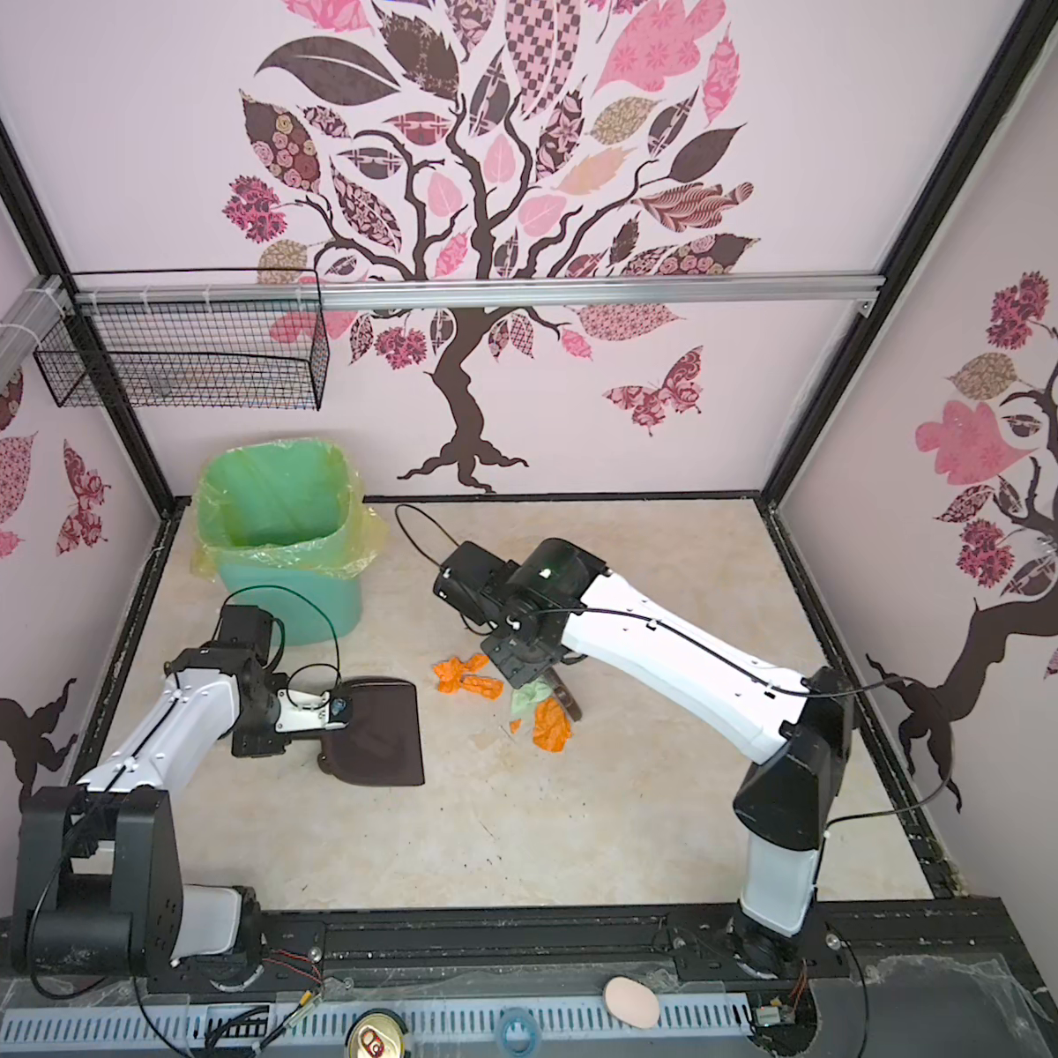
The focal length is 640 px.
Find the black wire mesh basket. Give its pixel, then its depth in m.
(187, 340), 0.964 m
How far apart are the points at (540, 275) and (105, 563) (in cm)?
83.5
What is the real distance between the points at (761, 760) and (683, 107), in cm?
76.4
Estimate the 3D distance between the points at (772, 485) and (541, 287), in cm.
62.9
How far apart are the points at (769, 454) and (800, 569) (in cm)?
22.8
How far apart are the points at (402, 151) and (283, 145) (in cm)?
14.9
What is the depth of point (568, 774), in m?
0.901
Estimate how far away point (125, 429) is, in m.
1.087
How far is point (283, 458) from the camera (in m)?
0.954
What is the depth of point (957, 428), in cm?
83.5
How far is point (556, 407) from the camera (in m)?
1.145
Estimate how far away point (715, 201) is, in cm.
87.1
